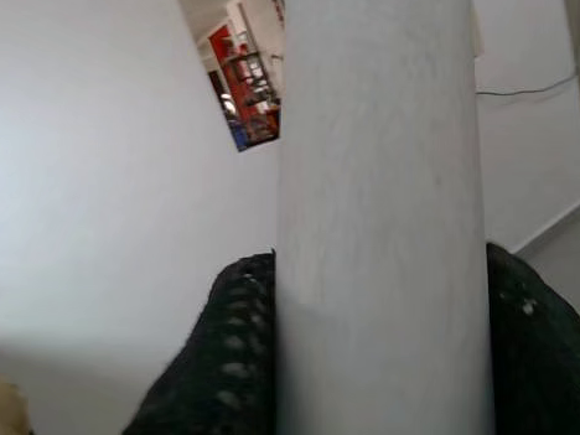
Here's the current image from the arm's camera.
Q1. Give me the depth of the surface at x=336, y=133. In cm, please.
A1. It's about 7.4 cm away.

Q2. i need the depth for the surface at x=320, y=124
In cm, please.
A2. 7.6 cm or so.

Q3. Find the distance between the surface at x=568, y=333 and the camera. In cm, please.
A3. The camera is 6.2 cm from the surface at x=568, y=333.

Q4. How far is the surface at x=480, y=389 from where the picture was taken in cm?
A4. It's about 6.8 cm away.

